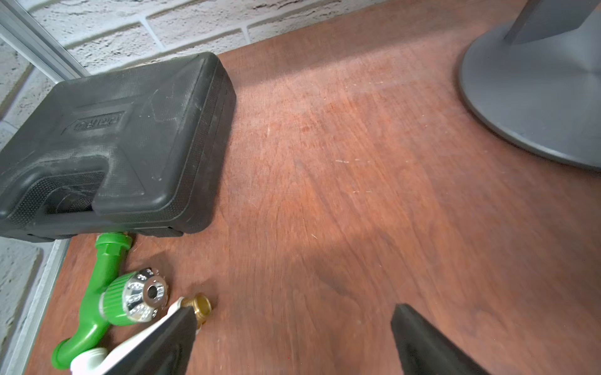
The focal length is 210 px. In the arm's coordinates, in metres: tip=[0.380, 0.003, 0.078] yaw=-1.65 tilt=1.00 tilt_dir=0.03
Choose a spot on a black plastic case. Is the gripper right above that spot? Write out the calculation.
Black plastic case: at (114, 136)
Going straight down, the gripper lands at: (313, 311)
Gap right in the picture ≈ -0.171 m
Gap up in the picture ≈ 0.133 m
Picture right, in the arm's axes = (cos(yaw), sin(yaw)) = (cos(-1.65), sin(-1.65)) = (-0.079, -0.997)
Picture up, in the arm's axes = (-sin(yaw), cos(yaw)) = (0.997, -0.079)
Move = gap right × picture right + gap up × picture up = -0.171 × (-0.079, -0.997) + 0.133 × (0.997, -0.079) = (0.146, 0.160) m
Target = tip + move = (0.380, 0.003) + (0.146, 0.160) = (0.526, 0.163) m
Length of the move = √(0.146² + 0.160²) = 0.217 m
Lined up (within 0.02 m)? 0.217 ≥ 0.02, so no
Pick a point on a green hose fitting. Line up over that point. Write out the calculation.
Green hose fitting: at (107, 292)
Going straight down, the gripper lands at: (313, 311)
Gap right in the picture ≈ -0.148 m
Gap up in the picture ≈ 0.012 m
Picture right, in the arm's axes = (cos(yaw), sin(yaw)) = (cos(-1.65), sin(-1.65)) = (-0.079, -0.997)
Picture up, in the arm's axes = (-sin(yaw), cos(yaw)) = (0.997, -0.079)
Move = gap right × picture right + gap up × picture up = -0.148 × (-0.079, -0.997) + 0.012 × (0.997, -0.079) = (0.024, 0.147) m
Target = tip + move = (0.380, 0.003) + (0.024, 0.147) = (0.404, 0.150) m
Length of the move = √(0.024² + 0.147²) = 0.149 m
Lined up already (within 0.02 m)? 0.149 ≥ 0.02, so no
